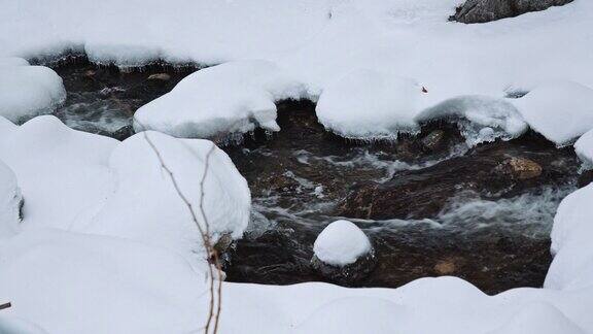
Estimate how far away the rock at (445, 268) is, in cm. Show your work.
Edge pixels: (434, 268), (456, 266)
Physical span: about 24.3 cm
Apparent span = sqrt((456 - 434)^2 + (268 - 266)^2) = 22 px
Focal length: about 550 px
Distance = focal length * physical span / apparent span = 550 * 24.3 / 22 = 607.5 cm
